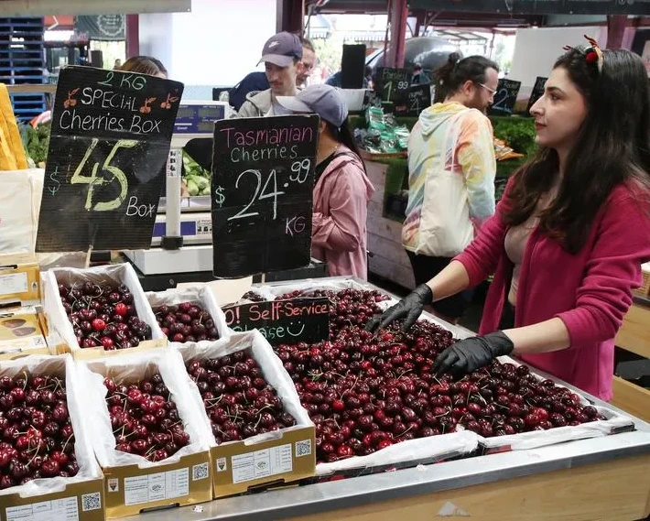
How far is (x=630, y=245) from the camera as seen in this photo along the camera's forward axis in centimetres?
213

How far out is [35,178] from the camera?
258 cm

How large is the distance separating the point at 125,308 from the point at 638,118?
1.78m

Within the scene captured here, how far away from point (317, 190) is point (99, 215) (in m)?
1.43

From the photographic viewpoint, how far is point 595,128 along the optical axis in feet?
7.23

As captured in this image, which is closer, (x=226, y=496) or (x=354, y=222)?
(x=226, y=496)

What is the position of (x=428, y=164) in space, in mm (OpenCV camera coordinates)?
(640, -592, 4129)

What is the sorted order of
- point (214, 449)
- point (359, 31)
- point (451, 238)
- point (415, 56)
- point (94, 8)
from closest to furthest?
point (214, 449) → point (94, 8) → point (451, 238) → point (415, 56) → point (359, 31)

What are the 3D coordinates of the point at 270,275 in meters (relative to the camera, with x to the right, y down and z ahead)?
(-0.26, 0.07, 3.21)

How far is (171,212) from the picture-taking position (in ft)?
9.84

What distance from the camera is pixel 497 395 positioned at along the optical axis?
203 cm

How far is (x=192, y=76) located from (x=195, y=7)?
1164mm

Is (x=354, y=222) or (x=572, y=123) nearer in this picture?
(x=572, y=123)

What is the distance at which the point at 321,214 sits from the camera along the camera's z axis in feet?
11.4

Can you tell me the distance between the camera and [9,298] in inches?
96.9

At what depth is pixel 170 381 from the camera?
1.75 m

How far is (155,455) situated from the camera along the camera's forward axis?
1.48 meters

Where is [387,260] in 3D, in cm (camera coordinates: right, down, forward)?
(61, 0, 654)

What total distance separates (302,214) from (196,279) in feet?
2.96

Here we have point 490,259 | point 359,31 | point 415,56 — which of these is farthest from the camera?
point 359,31

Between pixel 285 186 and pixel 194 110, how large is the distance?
1025 mm

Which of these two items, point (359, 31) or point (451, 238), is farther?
point (359, 31)

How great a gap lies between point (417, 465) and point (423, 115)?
2.85 m
